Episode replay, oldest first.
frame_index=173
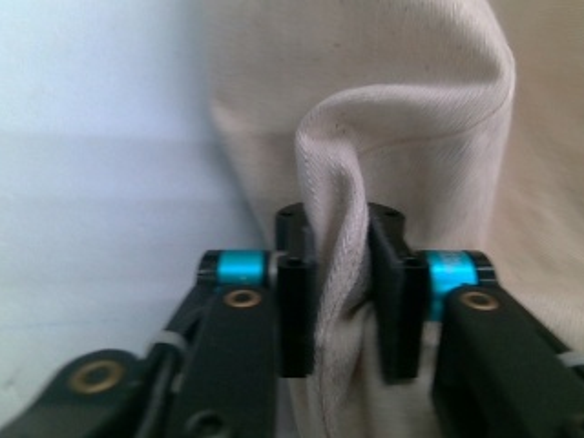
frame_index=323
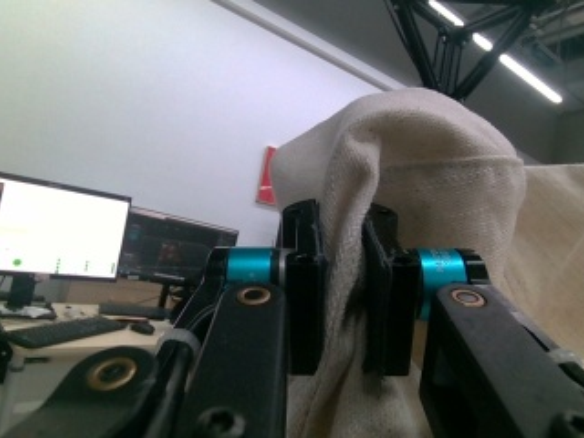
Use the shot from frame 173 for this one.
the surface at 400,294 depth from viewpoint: 7.9 cm
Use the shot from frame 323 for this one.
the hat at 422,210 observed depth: 13.6 cm
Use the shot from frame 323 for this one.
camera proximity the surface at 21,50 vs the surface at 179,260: the surface at 179,260
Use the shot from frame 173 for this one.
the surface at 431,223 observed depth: 11.9 cm
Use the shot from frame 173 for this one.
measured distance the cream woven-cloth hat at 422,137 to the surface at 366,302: 5.1 cm
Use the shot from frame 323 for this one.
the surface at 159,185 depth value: 305.6 cm
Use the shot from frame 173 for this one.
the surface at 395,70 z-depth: 11.9 cm
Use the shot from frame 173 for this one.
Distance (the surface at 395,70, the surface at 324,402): 9.4 cm
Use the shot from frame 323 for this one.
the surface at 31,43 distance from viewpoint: 258.6 cm
